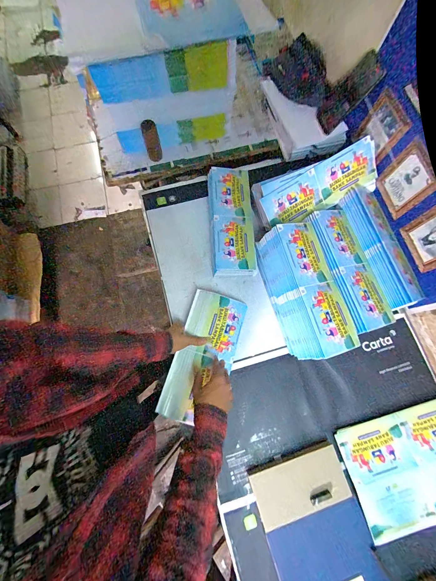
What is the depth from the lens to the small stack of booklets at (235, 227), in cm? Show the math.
Opposite edges: (228, 168), (235, 274)
Physical span across the view ≈ 30.0 cm
Span in pixels = sqrt((235 - 228)^2 + (274 - 168)^2) = 106 px
Focal length ≈ 250 px
Distance from the camera = focal length * physical span / span in pixels = 250 * 30.0 / 106 = 70.8 cm
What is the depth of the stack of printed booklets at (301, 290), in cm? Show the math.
Opposite edges: (277, 225), (328, 358)
Physical span across the view ≈ 34.7 cm
Span in pixels = sqrt((328 - 277)^2 + (358 - 225)^2) = 142 px
Distance from the camera = focal length * physical span / span in pixels = 250 * 34.7 / 142 = 61.1 cm
